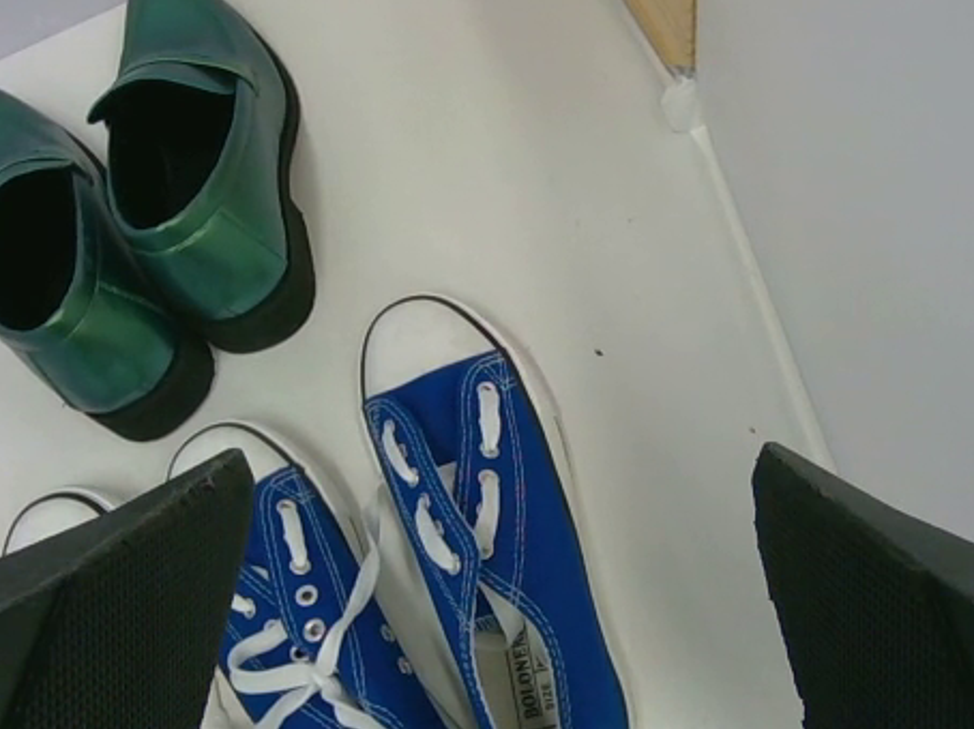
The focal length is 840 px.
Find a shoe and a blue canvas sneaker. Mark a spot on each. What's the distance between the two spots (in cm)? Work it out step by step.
Shoe: at (200, 108), depth: about 47.8 cm
Blue canvas sneaker: at (462, 429), depth: about 38.9 cm
Offset in the image plane: about 23.4 cm
Depth offset = 47.8 - 38.9 = 8.9 cm
Distance = sqrt(offset in the image plane^2 + depth offset^2) = sqrt(23.4^2 + 8.9^2) = 25.0 cm
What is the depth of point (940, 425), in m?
0.28
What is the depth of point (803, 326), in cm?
39.6
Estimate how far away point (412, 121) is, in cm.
53.0
